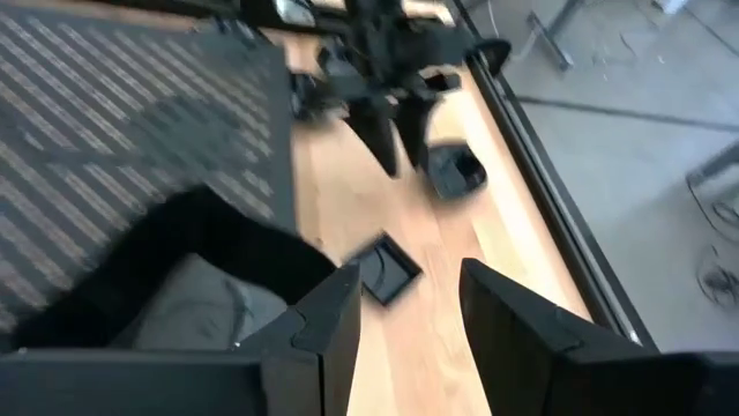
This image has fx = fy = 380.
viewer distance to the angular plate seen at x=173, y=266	0.170 meters
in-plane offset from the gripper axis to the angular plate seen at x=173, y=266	Left by 0.101 meters, then down by 0.028 meters
